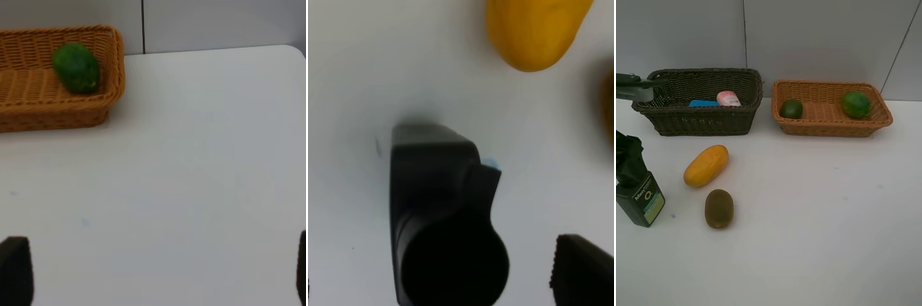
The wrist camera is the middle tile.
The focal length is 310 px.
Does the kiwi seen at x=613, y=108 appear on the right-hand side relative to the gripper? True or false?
True

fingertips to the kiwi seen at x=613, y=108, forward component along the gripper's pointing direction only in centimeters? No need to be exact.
9 centimetres

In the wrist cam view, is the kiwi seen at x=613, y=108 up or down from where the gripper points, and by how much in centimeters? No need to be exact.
3 centimetres up

